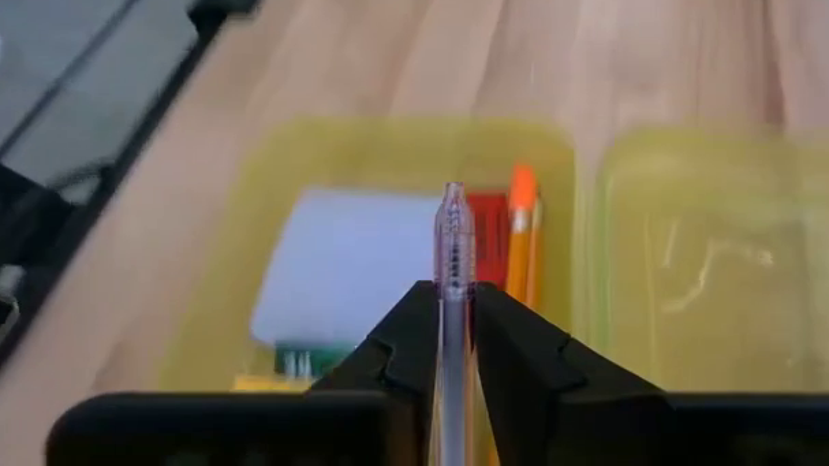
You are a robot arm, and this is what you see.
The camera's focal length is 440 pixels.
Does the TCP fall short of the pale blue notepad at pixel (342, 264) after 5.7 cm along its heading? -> yes
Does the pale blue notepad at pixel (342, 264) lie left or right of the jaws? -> Going by the photo, left.
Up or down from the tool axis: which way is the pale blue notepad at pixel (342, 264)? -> The gripper should go down.
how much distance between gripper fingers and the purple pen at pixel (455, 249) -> Distance is 0.012 m.
